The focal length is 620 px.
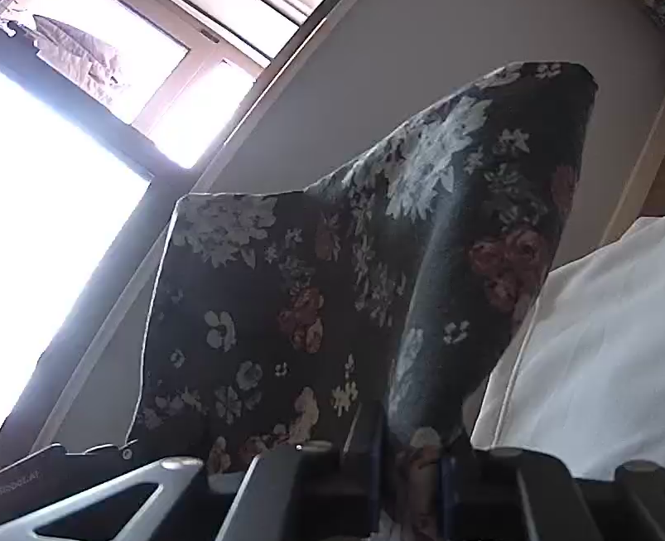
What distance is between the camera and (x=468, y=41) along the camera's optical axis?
4.447 feet

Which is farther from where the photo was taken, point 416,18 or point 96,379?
point 416,18

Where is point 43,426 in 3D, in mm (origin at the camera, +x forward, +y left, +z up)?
(1087, 574, -299)

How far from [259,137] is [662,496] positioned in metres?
1.20

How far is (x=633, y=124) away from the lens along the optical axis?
58.63 inches

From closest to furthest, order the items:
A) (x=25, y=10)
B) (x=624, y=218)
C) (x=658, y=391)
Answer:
1. (x=658, y=391)
2. (x=624, y=218)
3. (x=25, y=10)

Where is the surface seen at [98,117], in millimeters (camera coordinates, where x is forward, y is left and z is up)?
(1245, 517, 328)

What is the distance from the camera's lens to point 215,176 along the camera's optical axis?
3.902 feet

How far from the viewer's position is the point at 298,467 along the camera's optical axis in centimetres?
9.0

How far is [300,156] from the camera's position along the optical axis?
123.7 centimetres

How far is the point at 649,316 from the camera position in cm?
28.6

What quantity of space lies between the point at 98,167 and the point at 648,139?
4.624 feet

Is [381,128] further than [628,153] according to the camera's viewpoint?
No

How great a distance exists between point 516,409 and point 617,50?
1474 mm

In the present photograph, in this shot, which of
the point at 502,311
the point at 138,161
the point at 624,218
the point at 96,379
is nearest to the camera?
the point at 502,311

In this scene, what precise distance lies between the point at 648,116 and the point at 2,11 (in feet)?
7.93

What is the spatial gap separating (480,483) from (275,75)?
1.25 m

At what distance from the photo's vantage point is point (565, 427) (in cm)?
29.9

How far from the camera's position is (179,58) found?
241.3 centimetres

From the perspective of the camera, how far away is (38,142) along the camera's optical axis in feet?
4.19

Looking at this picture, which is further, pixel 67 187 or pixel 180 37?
pixel 180 37

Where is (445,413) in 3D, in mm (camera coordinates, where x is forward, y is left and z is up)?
(111, -21, -27)

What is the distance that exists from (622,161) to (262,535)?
64.40 inches
